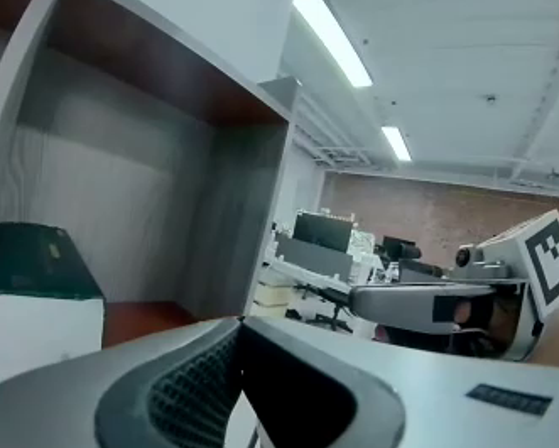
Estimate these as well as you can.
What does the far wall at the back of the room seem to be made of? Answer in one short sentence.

It seems to be made of brick.

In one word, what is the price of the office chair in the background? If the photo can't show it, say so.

Unknown

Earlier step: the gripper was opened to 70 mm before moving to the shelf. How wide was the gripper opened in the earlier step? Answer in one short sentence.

The gripper was opened to 70 mm.

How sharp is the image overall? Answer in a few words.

Somewhat soft and grainy.

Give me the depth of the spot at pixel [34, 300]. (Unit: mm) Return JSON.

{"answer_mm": 94}

